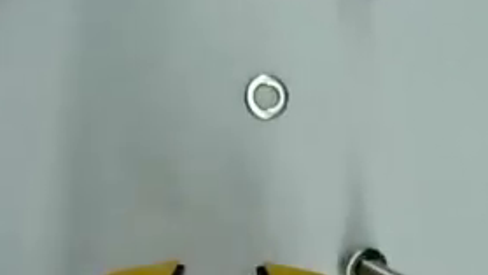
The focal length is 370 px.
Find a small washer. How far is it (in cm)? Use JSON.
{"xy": [266, 95], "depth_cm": 16.1}
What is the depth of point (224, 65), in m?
0.164
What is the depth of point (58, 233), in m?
0.151
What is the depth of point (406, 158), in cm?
15.5
